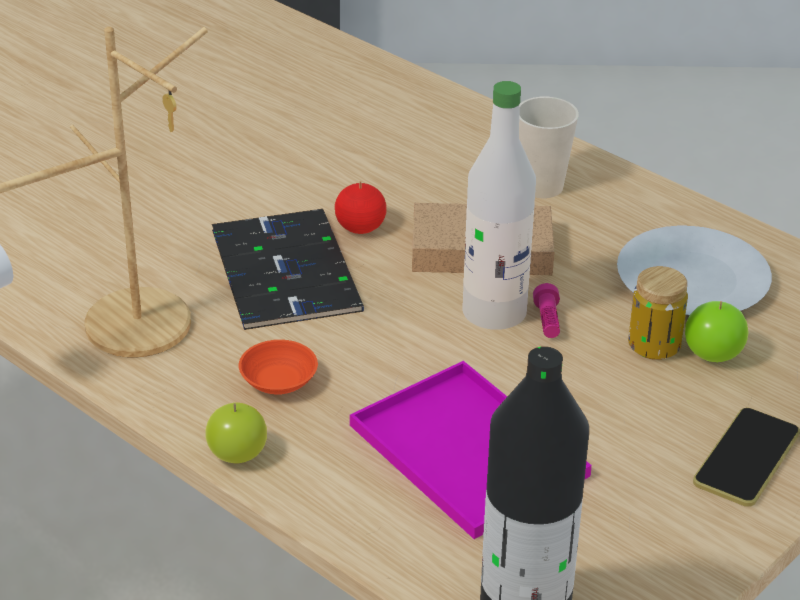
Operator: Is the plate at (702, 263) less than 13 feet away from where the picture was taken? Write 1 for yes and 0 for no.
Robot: 1
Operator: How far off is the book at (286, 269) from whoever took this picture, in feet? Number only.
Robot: 6.9
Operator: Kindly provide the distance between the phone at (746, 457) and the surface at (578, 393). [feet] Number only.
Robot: 0.7
